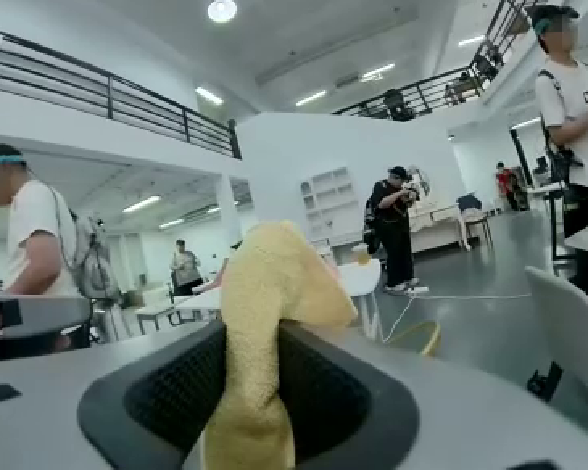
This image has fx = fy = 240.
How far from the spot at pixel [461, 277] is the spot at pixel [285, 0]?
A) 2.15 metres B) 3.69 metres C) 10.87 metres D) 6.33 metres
D
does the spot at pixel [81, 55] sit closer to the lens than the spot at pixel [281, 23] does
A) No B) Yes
B
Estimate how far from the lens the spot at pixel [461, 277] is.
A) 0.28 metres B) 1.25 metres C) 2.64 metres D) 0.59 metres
C
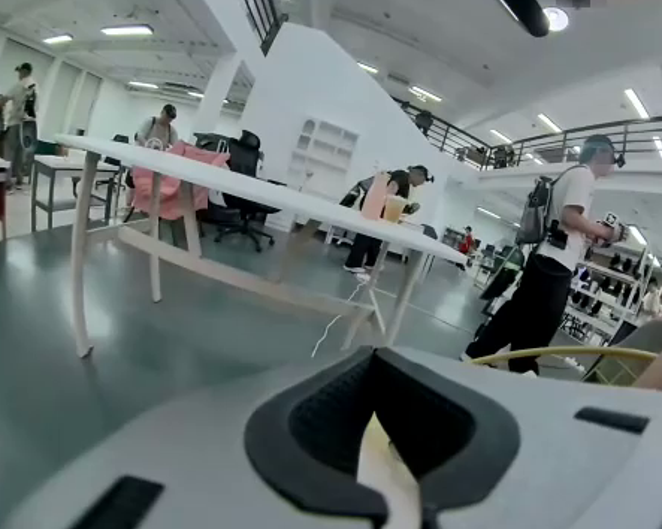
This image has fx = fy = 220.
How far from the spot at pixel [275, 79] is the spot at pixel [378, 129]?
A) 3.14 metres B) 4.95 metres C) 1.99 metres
C
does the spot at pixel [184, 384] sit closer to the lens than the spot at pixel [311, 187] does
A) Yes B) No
A
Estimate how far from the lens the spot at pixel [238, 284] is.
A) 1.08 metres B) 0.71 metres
B
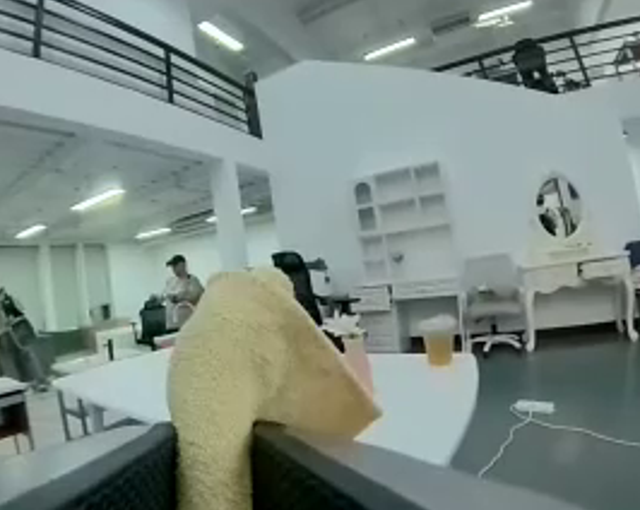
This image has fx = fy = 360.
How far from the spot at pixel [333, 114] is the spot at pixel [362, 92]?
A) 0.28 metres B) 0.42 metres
B
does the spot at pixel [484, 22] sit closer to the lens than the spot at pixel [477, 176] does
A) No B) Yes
A
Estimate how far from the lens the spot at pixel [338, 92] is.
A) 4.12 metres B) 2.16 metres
A
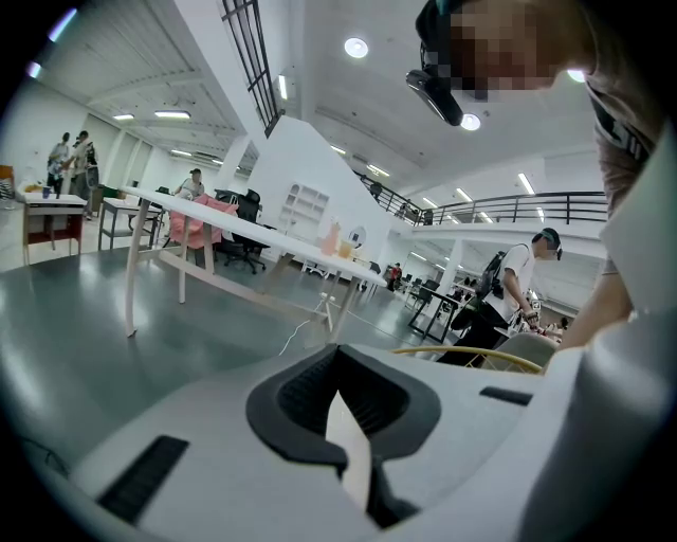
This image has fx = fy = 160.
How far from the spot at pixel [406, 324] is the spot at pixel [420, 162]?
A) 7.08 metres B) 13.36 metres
A
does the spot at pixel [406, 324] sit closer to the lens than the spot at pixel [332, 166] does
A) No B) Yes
B
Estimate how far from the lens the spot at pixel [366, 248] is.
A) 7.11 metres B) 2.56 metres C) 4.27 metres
C
